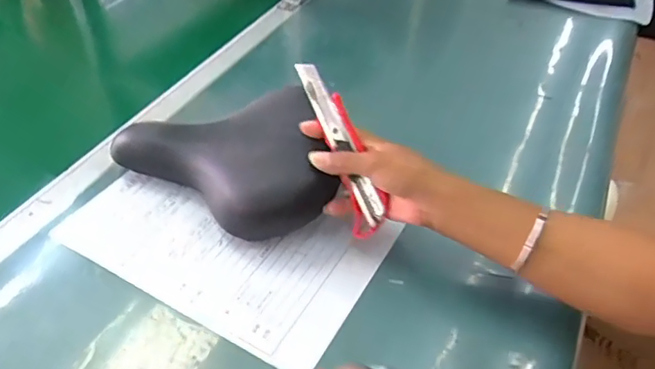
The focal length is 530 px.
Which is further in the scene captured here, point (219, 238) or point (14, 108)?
point (14, 108)

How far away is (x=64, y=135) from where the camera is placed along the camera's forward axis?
1273 millimetres

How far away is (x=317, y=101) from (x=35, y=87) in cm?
98.2

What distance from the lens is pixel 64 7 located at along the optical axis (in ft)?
3.806

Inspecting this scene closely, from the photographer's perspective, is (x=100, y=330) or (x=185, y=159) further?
(x=185, y=159)

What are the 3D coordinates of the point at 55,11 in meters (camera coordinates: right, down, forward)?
(-0.596, -0.379, 1.160)

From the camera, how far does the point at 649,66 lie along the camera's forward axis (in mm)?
1184

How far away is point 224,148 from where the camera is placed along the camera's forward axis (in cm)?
54.1

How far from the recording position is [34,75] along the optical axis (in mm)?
1197

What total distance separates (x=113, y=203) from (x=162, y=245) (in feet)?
0.277

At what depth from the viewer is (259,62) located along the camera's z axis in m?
0.726

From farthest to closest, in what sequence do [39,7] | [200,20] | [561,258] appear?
[200,20]
[39,7]
[561,258]

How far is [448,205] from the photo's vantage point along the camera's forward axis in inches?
17.53

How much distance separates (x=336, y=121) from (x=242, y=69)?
27.8cm

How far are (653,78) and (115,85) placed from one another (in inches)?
49.21

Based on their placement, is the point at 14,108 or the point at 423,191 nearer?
the point at 423,191

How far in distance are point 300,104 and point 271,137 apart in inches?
1.79

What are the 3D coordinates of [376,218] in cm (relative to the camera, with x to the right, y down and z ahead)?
(4.5, 3.1, 49.1)

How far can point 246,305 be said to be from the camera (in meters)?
0.466

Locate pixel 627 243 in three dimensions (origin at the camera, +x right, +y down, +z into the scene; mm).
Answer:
(226, 44, 398)

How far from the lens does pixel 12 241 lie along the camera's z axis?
0.518 meters

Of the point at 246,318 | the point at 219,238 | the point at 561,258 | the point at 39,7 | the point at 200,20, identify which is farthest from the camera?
the point at 200,20

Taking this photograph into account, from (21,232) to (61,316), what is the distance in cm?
12.5
